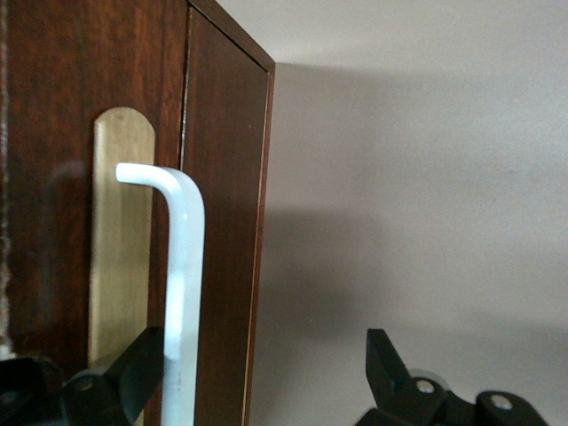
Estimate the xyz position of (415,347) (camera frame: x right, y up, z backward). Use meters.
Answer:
(0.093, -0.094, -0.246)

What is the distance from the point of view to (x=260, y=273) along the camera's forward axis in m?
0.28

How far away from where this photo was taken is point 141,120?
0.14 meters

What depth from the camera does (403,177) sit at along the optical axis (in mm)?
242

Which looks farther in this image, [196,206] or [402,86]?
[402,86]

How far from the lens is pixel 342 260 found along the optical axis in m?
0.26

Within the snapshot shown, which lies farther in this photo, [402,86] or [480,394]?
[402,86]

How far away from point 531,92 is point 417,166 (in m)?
0.08

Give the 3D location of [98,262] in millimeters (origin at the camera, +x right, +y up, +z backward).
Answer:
(-71, -17, -128)

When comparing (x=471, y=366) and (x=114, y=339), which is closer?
(x=114, y=339)

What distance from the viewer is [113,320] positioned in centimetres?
13.8

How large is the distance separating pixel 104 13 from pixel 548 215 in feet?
0.85

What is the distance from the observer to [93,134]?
0.407 ft

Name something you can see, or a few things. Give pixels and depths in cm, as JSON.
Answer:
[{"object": "pale brass-looking backplate", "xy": [120, 240], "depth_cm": 13.6}]

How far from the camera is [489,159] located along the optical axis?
22.4 cm

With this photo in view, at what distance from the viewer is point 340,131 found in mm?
255

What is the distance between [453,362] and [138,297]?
0.695 feet

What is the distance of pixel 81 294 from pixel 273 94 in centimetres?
20.2
